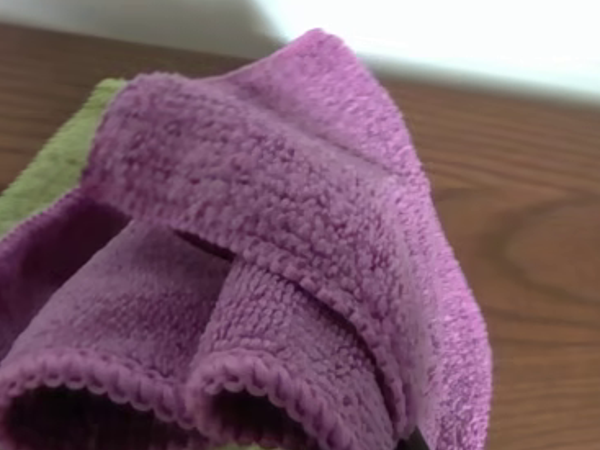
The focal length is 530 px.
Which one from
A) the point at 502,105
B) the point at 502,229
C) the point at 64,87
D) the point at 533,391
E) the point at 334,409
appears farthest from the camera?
the point at 502,105

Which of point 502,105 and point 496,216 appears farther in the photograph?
point 502,105

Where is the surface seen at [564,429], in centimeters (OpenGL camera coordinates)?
(15.1, -11.7, -28.2)

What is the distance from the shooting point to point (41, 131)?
25.0 centimetres

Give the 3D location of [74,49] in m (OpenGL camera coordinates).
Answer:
(-0.105, 0.082, -0.265)

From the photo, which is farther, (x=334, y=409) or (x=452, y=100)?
(x=452, y=100)

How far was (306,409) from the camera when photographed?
0.07m

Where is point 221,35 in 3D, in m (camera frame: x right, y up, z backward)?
(-0.042, 0.104, -0.303)

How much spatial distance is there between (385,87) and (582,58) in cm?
15.7

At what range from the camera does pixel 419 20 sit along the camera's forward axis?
0.32 metres

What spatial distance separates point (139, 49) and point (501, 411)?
0.27m

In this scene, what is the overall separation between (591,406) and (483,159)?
0.529 feet

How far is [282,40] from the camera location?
0.31 metres

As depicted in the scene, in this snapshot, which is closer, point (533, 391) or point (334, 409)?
point (334, 409)

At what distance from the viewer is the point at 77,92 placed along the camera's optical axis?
25.9 centimetres

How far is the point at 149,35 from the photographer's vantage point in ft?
0.97

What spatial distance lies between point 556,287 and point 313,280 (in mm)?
274

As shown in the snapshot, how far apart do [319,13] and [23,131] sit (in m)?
0.17

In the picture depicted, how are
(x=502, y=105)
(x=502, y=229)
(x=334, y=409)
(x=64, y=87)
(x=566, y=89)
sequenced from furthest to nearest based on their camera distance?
(x=566, y=89), (x=502, y=105), (x=502, y=229), (x=64, y=87), (x=334, y=409)

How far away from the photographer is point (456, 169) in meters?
0.31

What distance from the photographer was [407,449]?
73mm

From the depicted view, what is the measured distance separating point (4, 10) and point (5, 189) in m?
0.09

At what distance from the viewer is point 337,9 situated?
30.6 centimetres
